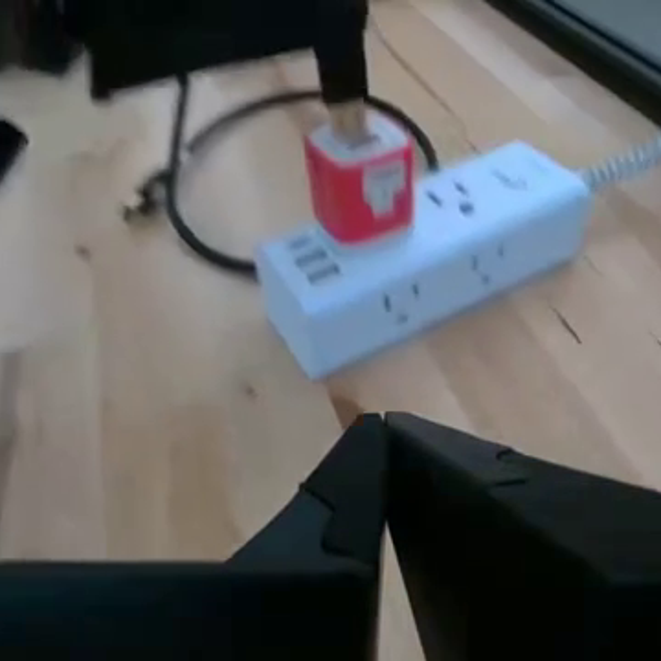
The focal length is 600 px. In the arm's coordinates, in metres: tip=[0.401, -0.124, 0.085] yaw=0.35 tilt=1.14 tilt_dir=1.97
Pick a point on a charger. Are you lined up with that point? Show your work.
Charger: at (358, 180)
Where the gripper would land if it went straight down: (391, 612)
Offset right in the image: about -0.001 m
Offset up in the image: about 0.115 m
Image right, in the arm's axes = (cos(yaw), sin(yaw)) = (cos(0.35), sin(0.35)) = (0.939, 0.343)
Image up, in the arm's axes = (-sin(yaw), cos(yaw)) = (-0.343, 0.939)
Move = offset right * image right + offset up * image up = -0.001 * (0.939, 0.343) + 0.115 * (-0.343, 0.939) = (-0.040, 0.108) m
Target = tip + move = (0.401, -0.124) + (-0.040, 0.108) = (0.361, -0.016) m
Length of the move = sqrt((-0.040)^2 + 0.108^2) = 0.115 m
Lined up (within 0.02 m)? 0.115 >= 0.02, so no
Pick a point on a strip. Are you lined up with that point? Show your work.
Strip: at (437, 256)
Where the gripper would land if it went straight down: (391, 612)
Offset right in the image: about 0.027 m
Offset up in the image: about 0.115 m
Image right, in the arm's axes = (cos(yaw), sin(yaw)) = (cos(0.35), sin(0.35)) = (0.939, 0.343)
Image up, in the arm's axes = (-sin(yaw), cos(yaw)) = (-0.343, 0.939)
Move = offset right * image right + offset up * image up = 0.027 * (0.939, 0.343) + 0.115 * (-0.343, 0.939) = (-0.014, 0.117) m
Target = tip + move = (0.401, -0.124) + (-0.014, 0.117) = (0.387, -0.007) m
Length of the move = sqrt((-0.014)^2 + 0.117^2) = 0.118 m
Lined up (within 0.02 m)? 0.118 >= 0.02, so no
